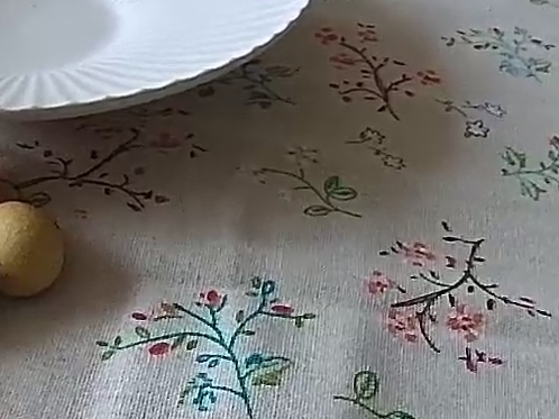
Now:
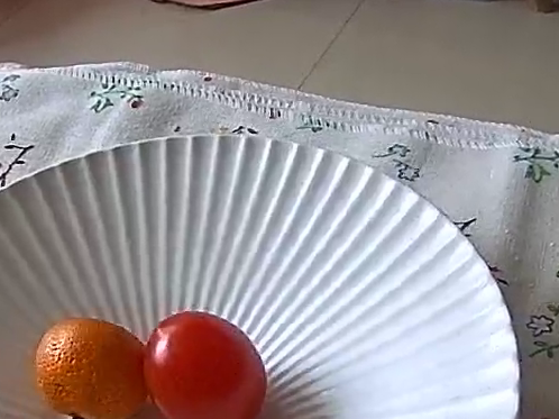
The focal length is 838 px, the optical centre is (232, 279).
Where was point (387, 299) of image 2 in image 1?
out of view
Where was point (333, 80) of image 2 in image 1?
out of view
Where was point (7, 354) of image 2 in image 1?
out of view
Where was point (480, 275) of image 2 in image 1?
out of view
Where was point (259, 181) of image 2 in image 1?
out of view
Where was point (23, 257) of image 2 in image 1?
out of view
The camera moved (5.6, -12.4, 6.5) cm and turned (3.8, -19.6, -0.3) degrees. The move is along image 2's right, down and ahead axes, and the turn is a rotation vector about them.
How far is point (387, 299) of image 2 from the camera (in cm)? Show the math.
Same point in image 1: out of view, so can't triangulate
Estimated depth ≈ 25.0 cm
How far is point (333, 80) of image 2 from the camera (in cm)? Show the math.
Same point in image 1: out of view, so can't triangulate
Estimated depth ≈ 101.2 cm
